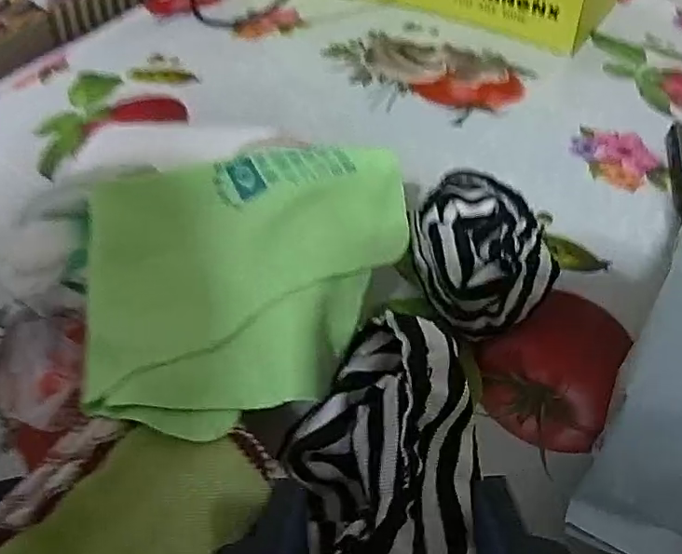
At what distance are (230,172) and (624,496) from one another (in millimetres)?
151

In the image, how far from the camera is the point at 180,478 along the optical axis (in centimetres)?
13.7

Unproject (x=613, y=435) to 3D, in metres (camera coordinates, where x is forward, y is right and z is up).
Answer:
(0.125, 0.067, -0.038)

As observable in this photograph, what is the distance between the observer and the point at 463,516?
115 mm

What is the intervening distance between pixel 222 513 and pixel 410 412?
0.188ft

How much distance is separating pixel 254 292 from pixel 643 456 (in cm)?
11.2

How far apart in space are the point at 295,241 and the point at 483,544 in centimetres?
10.0

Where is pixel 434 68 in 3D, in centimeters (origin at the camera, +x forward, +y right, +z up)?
(31.7, 5.2, 12.3)

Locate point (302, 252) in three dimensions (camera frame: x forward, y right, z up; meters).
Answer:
(0.165, -0.011, 0.007)

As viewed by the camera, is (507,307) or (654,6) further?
(654,6)

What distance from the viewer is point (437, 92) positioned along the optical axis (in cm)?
29.9

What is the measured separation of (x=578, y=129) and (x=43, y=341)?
268mm

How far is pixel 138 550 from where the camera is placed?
0.416ft

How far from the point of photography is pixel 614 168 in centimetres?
25.9

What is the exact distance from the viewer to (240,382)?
0.149m

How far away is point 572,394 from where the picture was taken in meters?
0.182

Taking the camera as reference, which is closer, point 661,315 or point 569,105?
point 661,315

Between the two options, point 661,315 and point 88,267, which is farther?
point 88,267

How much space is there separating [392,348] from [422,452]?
32 mm

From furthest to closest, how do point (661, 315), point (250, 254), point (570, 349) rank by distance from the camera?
point (570, 349) → point (250, 254) → point (661, 315)

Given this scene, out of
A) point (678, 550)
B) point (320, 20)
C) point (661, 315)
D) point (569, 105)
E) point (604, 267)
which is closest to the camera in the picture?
point (678, 550)

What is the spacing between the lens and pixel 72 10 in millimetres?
376

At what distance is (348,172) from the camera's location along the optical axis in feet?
0.590
